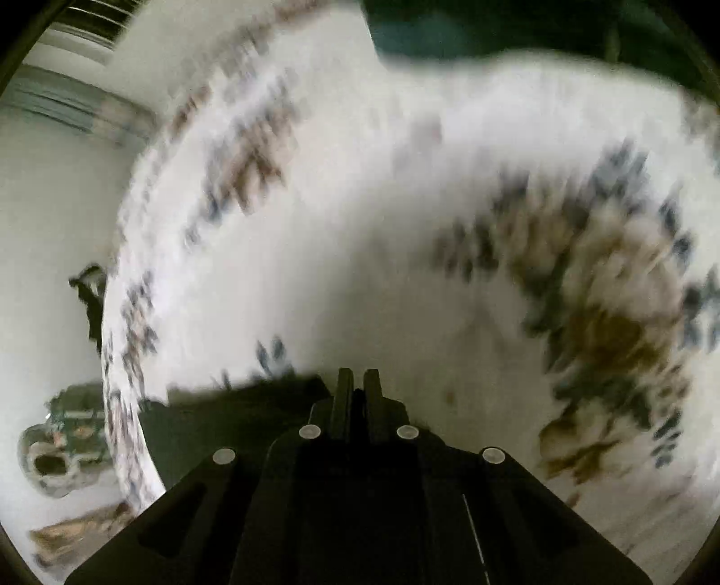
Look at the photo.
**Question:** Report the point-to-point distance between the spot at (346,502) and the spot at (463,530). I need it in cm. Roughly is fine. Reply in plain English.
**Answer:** The direct distance between the spot at (346,502) and the spot at (463,530) works out to 3 cm.

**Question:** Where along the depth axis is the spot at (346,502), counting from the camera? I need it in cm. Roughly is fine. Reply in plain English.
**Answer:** Seen from the camera, the spot at (346,502) lies at a depth of 6 cm.

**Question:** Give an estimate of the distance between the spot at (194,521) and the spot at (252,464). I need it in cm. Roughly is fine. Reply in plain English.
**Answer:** Measured in 3D, the distance from the spot at (194,521) to the spot at (252,464) is 3 cm.

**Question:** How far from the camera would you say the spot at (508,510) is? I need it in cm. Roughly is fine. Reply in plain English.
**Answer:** The estimated depth of the spot at (508,510) from the camera is 4 cm.

